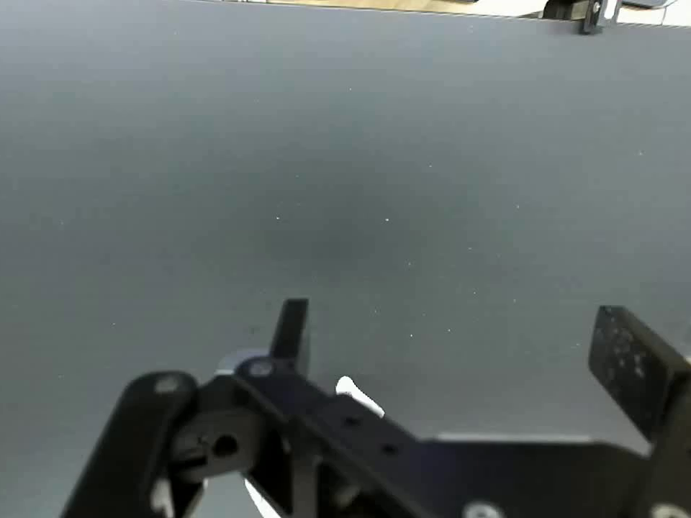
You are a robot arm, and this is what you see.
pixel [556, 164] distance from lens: 56.9 cm
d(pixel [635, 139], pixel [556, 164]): 8.5 cm
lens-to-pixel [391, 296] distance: 62.7 cm
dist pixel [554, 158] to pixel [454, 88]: 13.5 cm
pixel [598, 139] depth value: 55.9 cm
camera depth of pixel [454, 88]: 53.9 cm
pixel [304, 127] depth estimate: 55.4 cm
